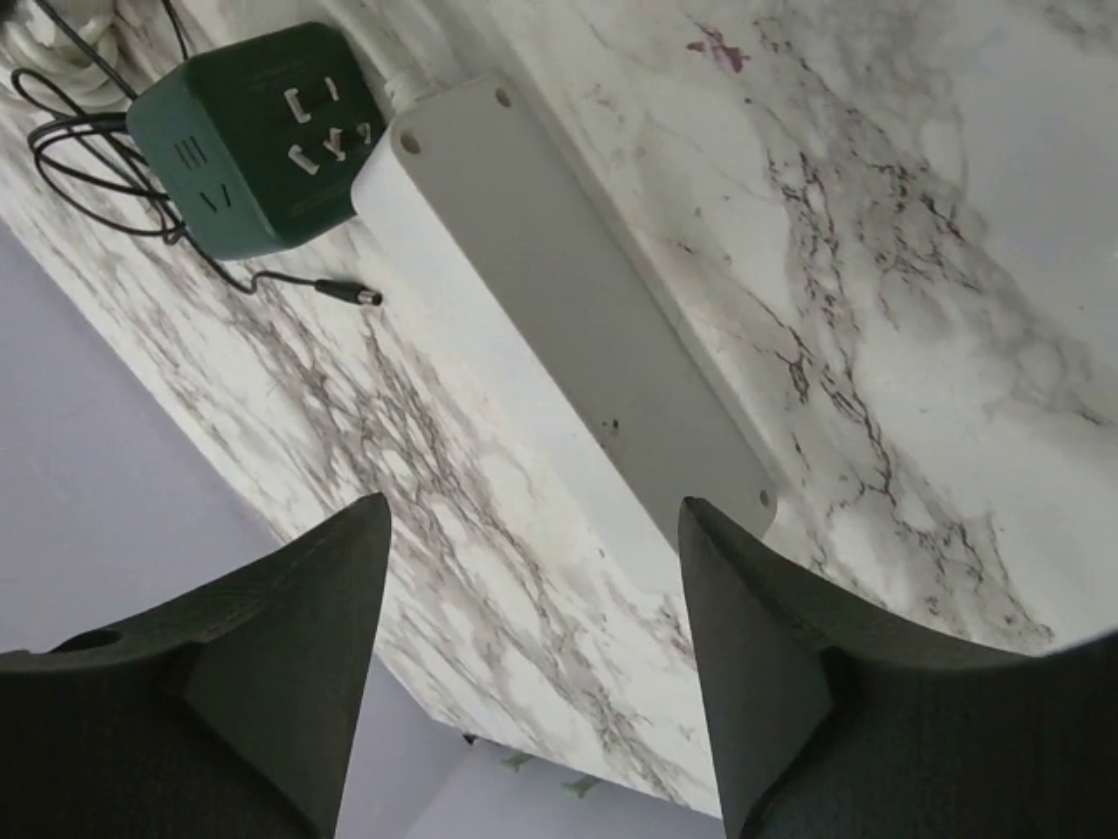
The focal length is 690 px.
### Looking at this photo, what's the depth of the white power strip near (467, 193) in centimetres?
approx. 17.5 cm

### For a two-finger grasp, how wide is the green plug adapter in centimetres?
approx. 7.6 cm

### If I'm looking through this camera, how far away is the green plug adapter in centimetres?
approx. 20.0 cm

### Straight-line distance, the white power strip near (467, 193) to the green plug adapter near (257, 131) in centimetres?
approx. 7.5 cm

